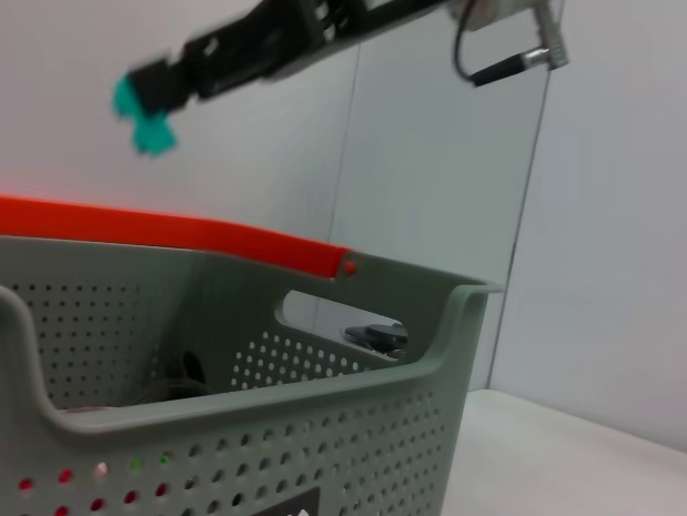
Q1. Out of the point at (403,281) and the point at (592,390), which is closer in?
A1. The point at (403,281)

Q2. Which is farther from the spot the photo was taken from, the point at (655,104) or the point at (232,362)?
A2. The point at (655,104)

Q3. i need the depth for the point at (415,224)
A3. 0.740 m

